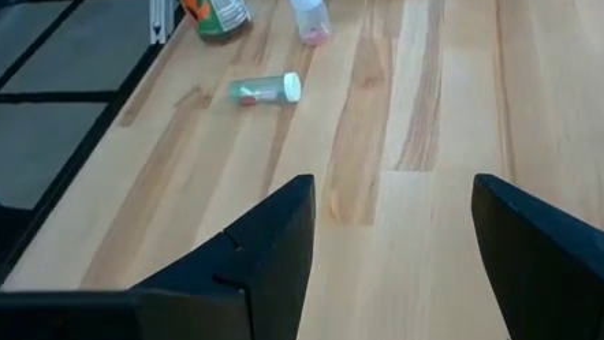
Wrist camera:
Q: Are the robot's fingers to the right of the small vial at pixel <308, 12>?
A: yes
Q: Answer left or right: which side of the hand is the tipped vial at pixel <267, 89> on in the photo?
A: left
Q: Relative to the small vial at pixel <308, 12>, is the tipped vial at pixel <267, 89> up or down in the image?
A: down
